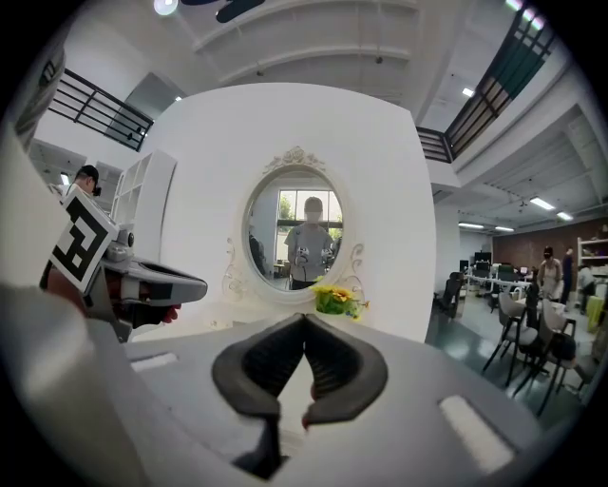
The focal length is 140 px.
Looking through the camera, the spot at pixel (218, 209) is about 27.2 in away.
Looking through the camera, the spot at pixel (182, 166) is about 31.5 in away.
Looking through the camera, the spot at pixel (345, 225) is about 22.2 in away.
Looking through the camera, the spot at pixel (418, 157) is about 22.3 in away.
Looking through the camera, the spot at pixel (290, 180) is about 26.0 in away.
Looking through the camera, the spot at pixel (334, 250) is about 23.4 in away.
